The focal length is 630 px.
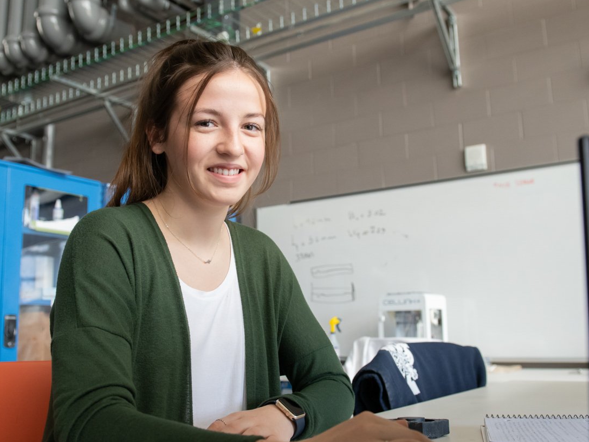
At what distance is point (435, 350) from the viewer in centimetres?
160

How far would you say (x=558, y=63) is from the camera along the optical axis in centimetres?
269

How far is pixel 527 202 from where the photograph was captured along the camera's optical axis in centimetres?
270

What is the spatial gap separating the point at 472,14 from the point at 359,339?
155 centimetres

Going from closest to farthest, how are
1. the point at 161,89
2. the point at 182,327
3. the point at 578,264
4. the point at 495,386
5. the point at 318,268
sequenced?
the point at 182,327 → the point at 161,89 → the point at 495,386 → the point at 578,264 → the point at 318,268

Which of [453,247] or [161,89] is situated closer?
[161,89]

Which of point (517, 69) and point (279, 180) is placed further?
point (279, 180)

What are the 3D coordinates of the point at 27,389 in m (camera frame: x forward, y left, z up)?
(0.98, 0.42, -0.26)

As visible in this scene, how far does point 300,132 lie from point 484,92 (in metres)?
0.96

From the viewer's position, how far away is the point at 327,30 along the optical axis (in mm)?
3299

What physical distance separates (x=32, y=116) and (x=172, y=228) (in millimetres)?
3808

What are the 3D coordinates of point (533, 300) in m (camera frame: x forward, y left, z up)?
(2.66, -0.98, -0.32)

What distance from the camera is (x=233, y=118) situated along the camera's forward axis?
1018 mm

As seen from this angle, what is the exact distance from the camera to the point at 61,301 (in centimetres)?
76

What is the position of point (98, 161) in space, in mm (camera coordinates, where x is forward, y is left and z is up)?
(4142, 1299, 391)

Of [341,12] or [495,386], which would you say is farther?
[341,12]

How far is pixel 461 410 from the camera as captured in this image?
114cm

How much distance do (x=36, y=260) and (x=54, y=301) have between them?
2.55 metres

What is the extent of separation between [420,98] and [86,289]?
8.16 ft

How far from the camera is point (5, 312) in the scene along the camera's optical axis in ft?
9.32

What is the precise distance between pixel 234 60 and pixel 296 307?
0.44m

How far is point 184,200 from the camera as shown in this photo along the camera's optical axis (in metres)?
1.04

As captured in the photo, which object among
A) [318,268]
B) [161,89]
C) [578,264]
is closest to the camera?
[161,89]
